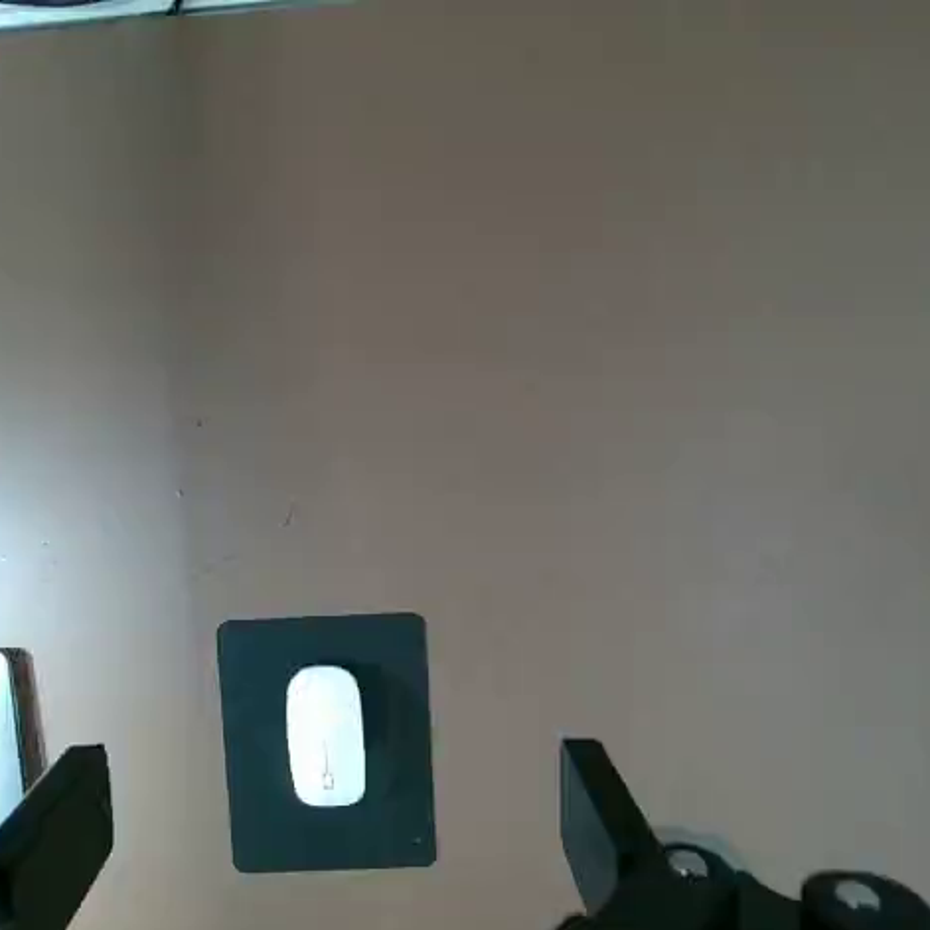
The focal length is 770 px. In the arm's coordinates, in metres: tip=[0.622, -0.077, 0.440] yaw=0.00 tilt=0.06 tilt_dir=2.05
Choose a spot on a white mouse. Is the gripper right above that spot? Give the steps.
White mouse: at (322, 709)
Going straight down, the gripper lands at: (391, 514)
Error right in the image ≈ -0.052 m
Error up in the image ≈ -0.146 m
Image right, in the arm's axes = (cos(yaw), sin(yaw)) = (cos(0.00), sin(0.00)) = (1.000, 0.000)
Image up, in the arm's axes = (-sin(yaw), cos(yaw)) = (0.000, 1.000)
Move = error right · image right + error up · image up = -0.052 · (1.000, 0.000) + (-0.146) · (0.000, 1.000) = (-0.052, -0.146) m
Target = tip + move = (0.622, -0.077) + (-0.052, -0.146) = (0.570, -0.223) m
Length of the move = √((-0.052)² + (-0.146)²) = 0.155 m
Lined up (within 0.02 m)? 0.155 ≥ 0.02, so no
